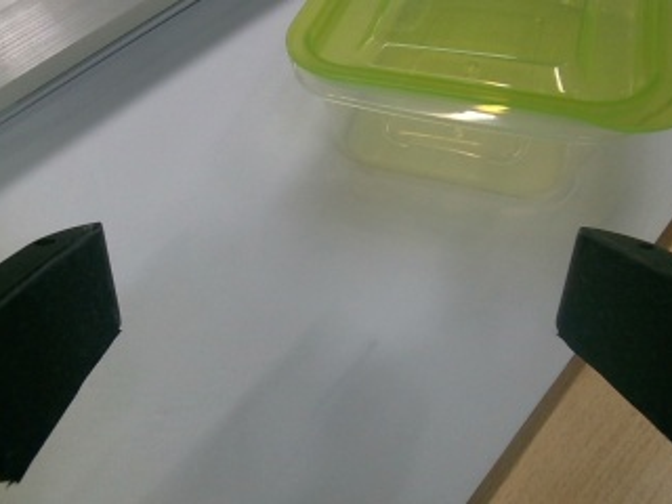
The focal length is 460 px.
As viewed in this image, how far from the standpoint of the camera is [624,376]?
0.261 feet

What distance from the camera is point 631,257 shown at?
0.255ft

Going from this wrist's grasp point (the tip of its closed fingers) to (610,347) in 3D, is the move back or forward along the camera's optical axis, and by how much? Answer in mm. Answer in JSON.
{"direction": "back", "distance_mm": 30}

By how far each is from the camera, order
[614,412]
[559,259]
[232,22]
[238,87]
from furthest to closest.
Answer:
1. [232,22]
2. [238,87]
3. [559,259]
4. [614,412]

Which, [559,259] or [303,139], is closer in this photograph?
[559,259]

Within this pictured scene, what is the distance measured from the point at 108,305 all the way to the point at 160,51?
0.19m

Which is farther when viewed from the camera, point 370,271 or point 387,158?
point 387,158

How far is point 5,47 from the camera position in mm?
219

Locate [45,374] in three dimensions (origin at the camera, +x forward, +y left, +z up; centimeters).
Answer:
(6.7, 4.5, -1.9)

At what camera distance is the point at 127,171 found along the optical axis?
0.19m

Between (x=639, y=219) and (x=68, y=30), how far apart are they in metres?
0.27

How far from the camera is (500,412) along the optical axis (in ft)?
0.43

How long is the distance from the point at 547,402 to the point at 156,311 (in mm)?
124

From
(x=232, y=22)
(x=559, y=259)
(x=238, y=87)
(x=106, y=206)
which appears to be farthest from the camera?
(x=232, y=22)

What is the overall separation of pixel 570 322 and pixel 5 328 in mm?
96

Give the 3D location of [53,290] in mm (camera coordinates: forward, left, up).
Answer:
(70, 45, -6)

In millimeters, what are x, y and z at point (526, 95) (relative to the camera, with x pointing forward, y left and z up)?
(123, -50, 41)

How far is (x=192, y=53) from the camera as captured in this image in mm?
230

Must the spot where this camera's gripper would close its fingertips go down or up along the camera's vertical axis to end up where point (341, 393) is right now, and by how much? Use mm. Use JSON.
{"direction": "down", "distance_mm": 40}

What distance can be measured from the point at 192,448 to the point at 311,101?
148 mm

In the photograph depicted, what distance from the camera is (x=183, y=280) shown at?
158 mm

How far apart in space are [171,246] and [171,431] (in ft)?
0.22

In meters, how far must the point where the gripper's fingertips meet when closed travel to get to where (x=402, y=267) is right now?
0.05

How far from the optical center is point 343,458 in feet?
0.41

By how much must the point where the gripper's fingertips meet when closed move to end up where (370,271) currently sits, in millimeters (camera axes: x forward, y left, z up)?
(44, -9, -5)

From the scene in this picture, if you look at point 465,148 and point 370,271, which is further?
point 465,148

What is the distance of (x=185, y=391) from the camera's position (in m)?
0.14
